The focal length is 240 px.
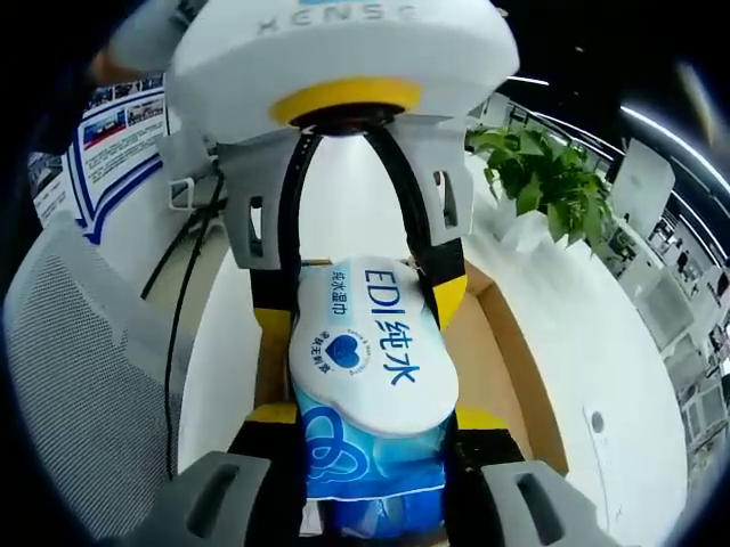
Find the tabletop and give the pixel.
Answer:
(593,365)

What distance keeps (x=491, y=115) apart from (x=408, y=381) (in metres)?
6.944

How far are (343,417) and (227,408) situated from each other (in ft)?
0.730

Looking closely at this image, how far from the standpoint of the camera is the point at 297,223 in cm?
10.4

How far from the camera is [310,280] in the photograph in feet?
0.413

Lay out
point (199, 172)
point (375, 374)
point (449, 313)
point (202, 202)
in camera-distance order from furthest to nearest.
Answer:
point (199, 172) → point (202, 202) → point (449, 313) → point (375, 374)

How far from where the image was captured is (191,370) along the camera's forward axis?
9.14 inches

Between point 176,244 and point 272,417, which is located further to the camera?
point 176,244

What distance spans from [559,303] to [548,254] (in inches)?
8.32

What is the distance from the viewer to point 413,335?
0.109 meters

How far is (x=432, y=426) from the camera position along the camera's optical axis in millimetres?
81

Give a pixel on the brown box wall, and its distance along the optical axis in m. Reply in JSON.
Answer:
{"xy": [519, 342], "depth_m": 0.276}

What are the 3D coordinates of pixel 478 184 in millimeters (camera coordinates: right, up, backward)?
(419, 447, -855)

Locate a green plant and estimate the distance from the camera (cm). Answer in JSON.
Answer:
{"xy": [542, 177], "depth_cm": 35.3}

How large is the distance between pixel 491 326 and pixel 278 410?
31.4cm

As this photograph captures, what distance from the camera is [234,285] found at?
0.340 metres

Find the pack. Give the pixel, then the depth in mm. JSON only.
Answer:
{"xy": [371, 342], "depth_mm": 103}

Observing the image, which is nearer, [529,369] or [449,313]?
[449,313]

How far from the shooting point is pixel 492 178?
55.4cm

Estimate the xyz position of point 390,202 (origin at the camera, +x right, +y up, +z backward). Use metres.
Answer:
(0.037, 0.234, -0.592)

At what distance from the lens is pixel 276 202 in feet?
0.282
